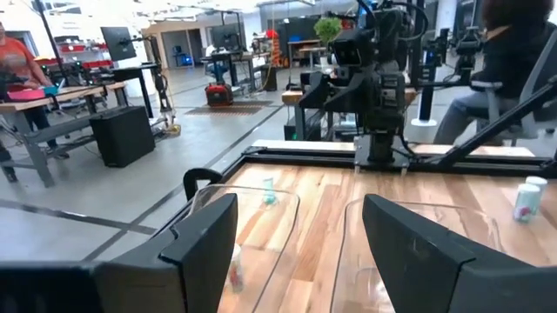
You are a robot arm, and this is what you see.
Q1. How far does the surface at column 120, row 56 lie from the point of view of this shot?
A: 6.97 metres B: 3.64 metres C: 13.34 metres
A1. B

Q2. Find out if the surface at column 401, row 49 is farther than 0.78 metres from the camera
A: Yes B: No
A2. B

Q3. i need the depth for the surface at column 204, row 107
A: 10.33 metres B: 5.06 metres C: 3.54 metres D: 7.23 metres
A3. B

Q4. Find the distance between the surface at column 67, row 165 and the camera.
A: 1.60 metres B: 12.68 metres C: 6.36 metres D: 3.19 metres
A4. D

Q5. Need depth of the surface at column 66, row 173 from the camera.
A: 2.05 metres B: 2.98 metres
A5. B

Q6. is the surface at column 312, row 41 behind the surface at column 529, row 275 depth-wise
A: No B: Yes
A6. B

